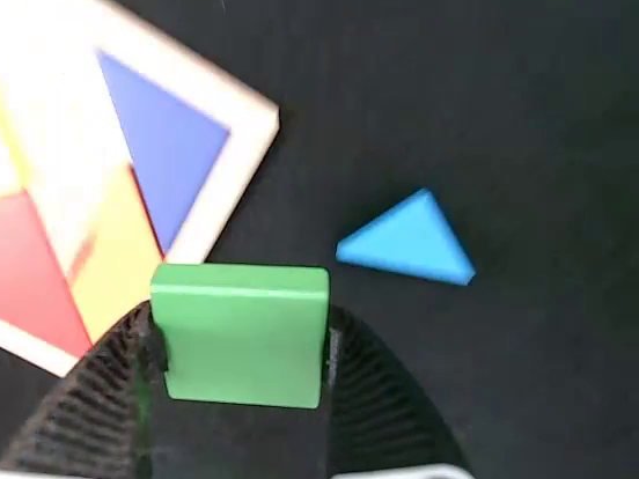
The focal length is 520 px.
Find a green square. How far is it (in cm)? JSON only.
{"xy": [243, 328], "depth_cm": 11.8}
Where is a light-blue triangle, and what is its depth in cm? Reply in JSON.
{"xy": [411, 240], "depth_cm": 16.8}
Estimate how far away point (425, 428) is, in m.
0.09
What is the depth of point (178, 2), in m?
0.15
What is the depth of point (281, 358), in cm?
12.2
